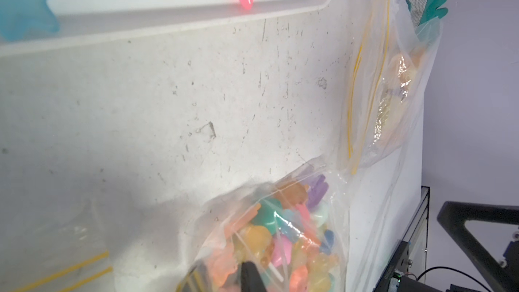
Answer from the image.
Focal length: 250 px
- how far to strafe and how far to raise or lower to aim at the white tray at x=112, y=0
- left by 42 millimetres; up by 89 millimetres
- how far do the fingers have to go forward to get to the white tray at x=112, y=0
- around 39 millimetres
